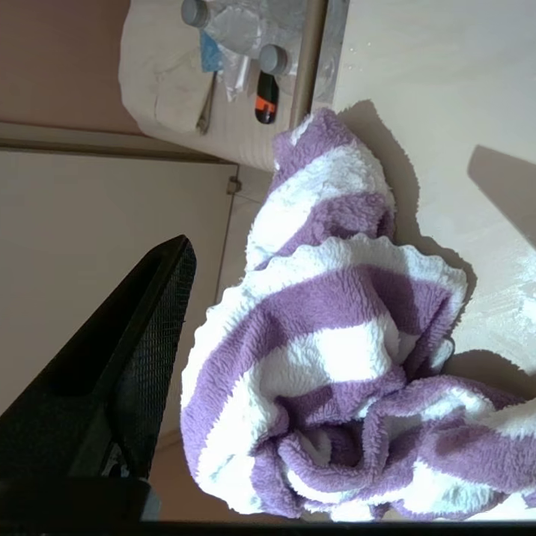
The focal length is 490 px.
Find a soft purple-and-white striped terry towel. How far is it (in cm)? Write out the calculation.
Location: (331, 426)
Edge pixels: (208, 492), (465, 280)
Size in the image = sqrt((465 - 208)^2 + (492 - 280)^2) = 333 px
True size: about 15.6 cm
Depth = focal length * true size / size in the image = 490 * 15.6 / 333 = 23.0 cm
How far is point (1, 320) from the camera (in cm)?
112.8
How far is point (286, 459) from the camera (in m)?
0.212
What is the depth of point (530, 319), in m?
0.215
